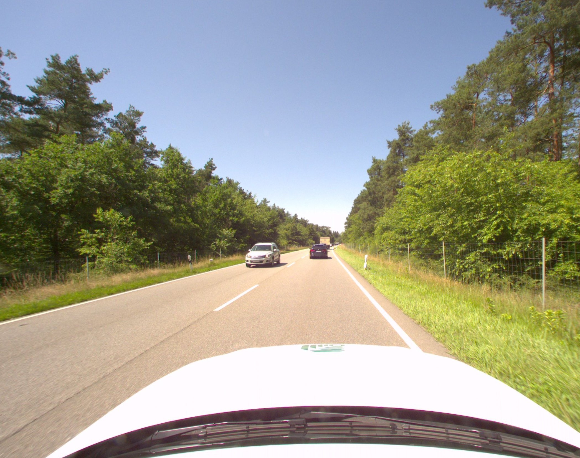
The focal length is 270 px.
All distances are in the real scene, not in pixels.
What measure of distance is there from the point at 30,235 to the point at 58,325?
18.4 meters

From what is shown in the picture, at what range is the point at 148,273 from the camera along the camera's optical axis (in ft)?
46.7

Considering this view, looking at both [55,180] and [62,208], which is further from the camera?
[62,208]

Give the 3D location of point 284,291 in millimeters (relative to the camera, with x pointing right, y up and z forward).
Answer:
(-135, -1993, 8575)

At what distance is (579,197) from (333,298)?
10417mm

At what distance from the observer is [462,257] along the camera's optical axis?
12.1 m

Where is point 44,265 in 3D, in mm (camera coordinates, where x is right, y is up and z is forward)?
(-20126, -3070, 24638)

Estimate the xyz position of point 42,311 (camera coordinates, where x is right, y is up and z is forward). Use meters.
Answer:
(-5.86, -1.98, 7.06)

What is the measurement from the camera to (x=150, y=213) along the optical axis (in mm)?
21689

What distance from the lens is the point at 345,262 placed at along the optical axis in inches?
806

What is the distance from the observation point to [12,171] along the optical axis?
17363 mm

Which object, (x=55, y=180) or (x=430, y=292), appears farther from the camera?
(x=55, y=180)

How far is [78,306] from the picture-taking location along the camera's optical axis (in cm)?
742

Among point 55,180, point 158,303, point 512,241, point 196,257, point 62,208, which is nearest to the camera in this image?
point 158,303

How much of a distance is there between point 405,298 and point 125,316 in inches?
251

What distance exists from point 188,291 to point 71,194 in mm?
14081

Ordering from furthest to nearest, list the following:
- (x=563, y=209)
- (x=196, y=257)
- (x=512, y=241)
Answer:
(x=196, y=257)
(x=512, y=241)
(x=563, y=209)

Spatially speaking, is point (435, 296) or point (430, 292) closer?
point (435, 296)

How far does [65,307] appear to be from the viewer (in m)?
7.43

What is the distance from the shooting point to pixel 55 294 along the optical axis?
969cm

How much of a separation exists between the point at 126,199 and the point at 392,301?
2122cm

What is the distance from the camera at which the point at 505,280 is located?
10393 millimetres

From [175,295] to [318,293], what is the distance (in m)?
4.37
